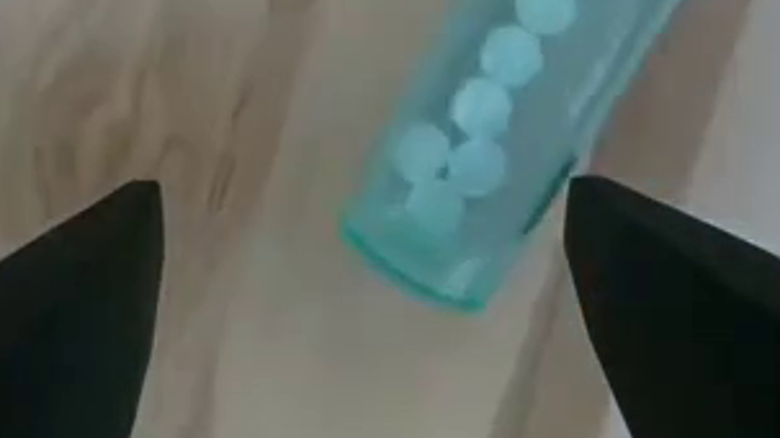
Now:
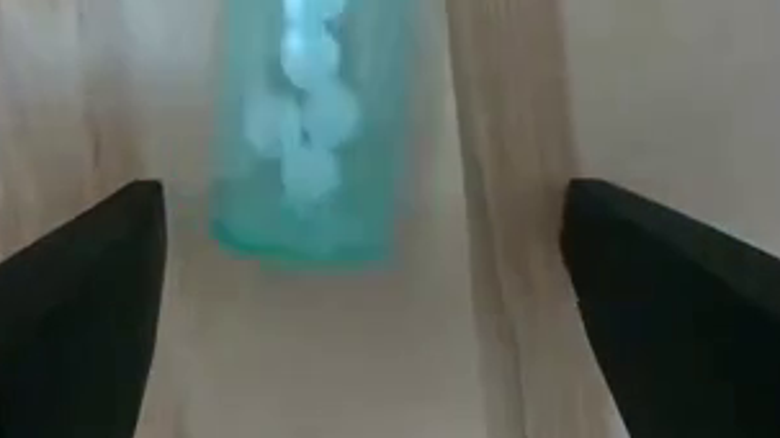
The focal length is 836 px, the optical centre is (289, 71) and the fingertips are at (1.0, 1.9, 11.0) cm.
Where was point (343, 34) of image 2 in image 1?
[519, 101]
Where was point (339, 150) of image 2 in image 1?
[468, 200]
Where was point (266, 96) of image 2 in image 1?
[424, 125]
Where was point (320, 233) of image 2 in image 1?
[429, 263]
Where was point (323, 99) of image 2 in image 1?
[475, 149]
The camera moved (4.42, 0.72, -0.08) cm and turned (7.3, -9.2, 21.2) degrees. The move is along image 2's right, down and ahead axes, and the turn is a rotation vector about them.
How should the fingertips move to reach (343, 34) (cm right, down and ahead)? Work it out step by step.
Same point in image 1: (519, 101)
Lens distortion: small
Corrected for the turn = (519, 101) rotated by (-7.3, 9.2, -21.2) degrees = (686, 94)
Parallax in x = 686 - 343 = 343 px
Pixels from centre = 686 - 289 = 397 px
Depth = (focal length × move right - pixels from centre × move ahead) / parallax = (836 × 4.42 - 397 × (-0.08)) / 343 = (3695.12 - (-31.76)) / 343 = 3726.88 / 343 = 10.9 cm
Right of the camera = (x - centre x) × depth / focal length = (343 - 289) × 10.9 / 836 = 0.7 cm
Down from the camera = (y - centre y) × depth / focal length = (34 - 71) × 10.9 / 836 = -0.5 cm
Offset = (right, down, depth) - fingertips = (0.7, -0.5, 10.9) - (1.0, 1.9, 11.0) = (-0.3, -2.4, -0.1) cm
Between the fingers? no
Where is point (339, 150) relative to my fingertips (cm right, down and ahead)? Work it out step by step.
Same point in image 1: (468, 200)
Lens distortion: small
Corrected for the turn = (468, 200) rotated by (-7.3, 9.2, -21.2) degrees = (677, 213)
Parallax in x = 677 - 339 = 338 px
Pixels from centre = 677 - 289 = 388 px
Depth = (focal length × move right - pixels from centre × move ahead) / parallax = (836 × 4.42 - 388 × (-0.08)) / 338 = (3695.12 - (-31.04)) / 338 = 3726.16 / 338 = 11.0 cm
Right of the camera = (x - centre x) × depth / focal length = (339 - 289) × 11.0 / 836 = 0.7 cm
Down from the camera = (y - centre y) × depth / focal length = (150 - 71) × 11.0 / 836 = 1.0 cm
Offset = (right, down, depth) - fingertips = (0.7, 1.0, 11.0) - (1.0, 1.9, 11.0) = (-0.3, -0.9, 0.0) cm
Between the fingers? yes
